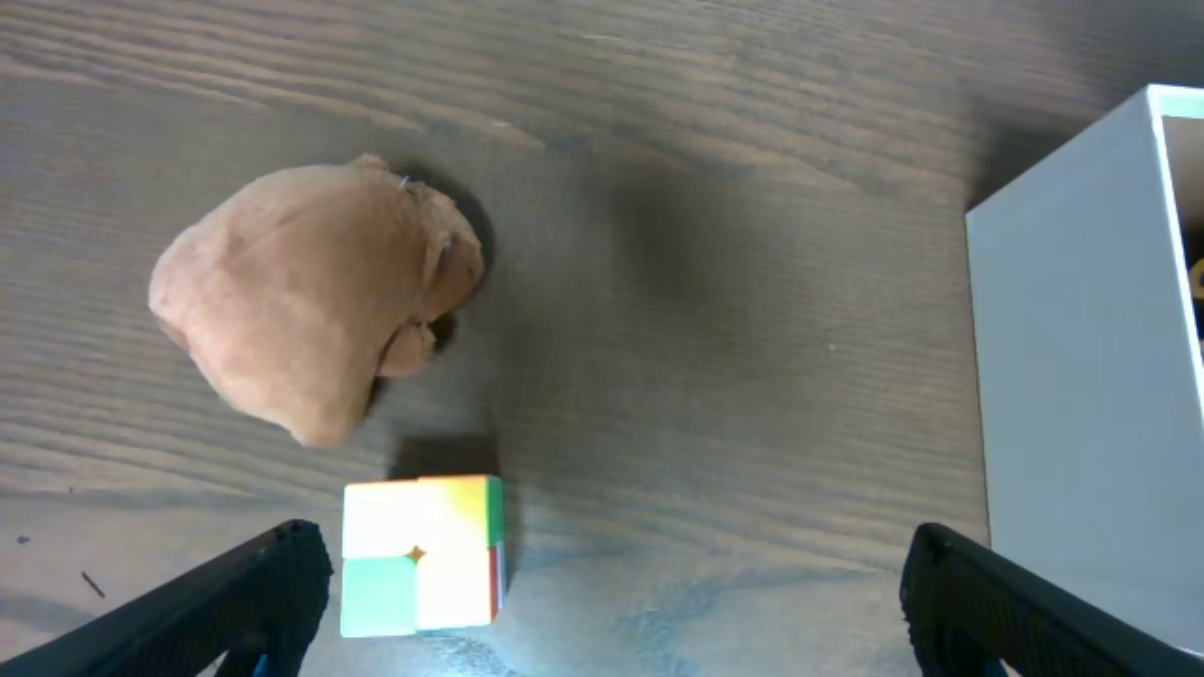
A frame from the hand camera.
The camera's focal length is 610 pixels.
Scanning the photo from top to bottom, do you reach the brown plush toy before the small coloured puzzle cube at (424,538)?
yes
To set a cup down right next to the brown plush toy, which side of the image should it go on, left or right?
left
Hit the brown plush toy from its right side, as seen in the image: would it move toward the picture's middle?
no
